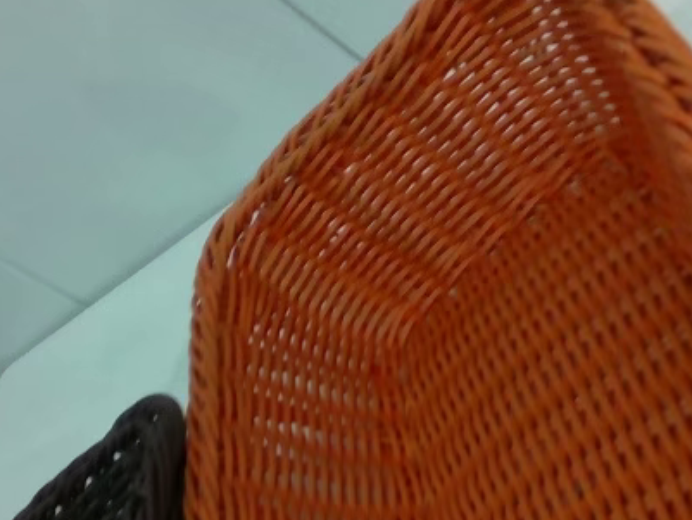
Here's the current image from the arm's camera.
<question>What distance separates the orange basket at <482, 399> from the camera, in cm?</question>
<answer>Maybe 39.9 centimetres.</answer>
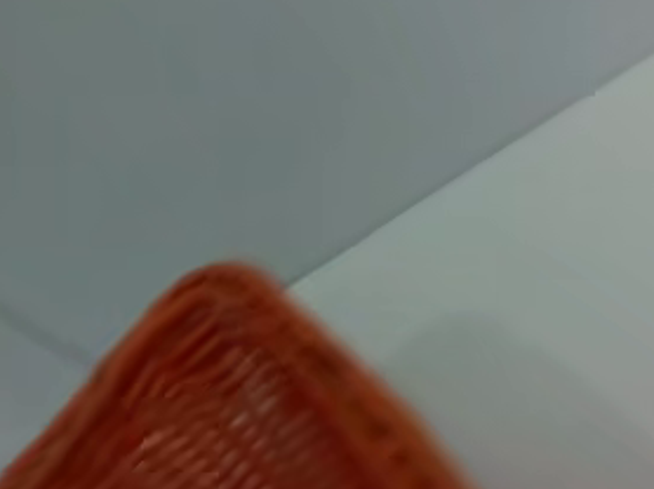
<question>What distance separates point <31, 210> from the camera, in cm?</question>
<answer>Maybe 57.2 centimetres.</answer>
